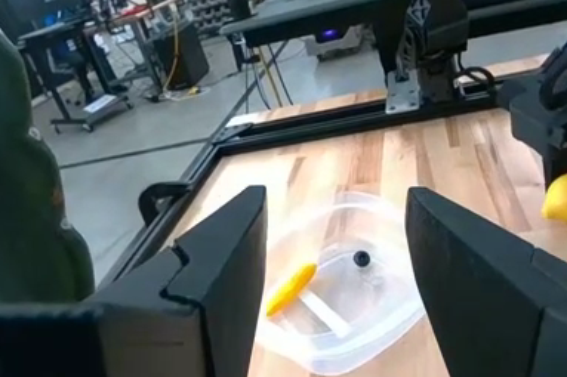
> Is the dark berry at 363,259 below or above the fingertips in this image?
In the image, the dark berry at 363,259 is below the fingertips.
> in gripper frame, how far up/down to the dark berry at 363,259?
Shift 21.8cm down.
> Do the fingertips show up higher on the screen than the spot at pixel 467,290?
Yes.
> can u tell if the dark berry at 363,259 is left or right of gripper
Pretty sure it's right.
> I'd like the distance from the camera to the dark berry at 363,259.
Its depth is about 44.9cm.
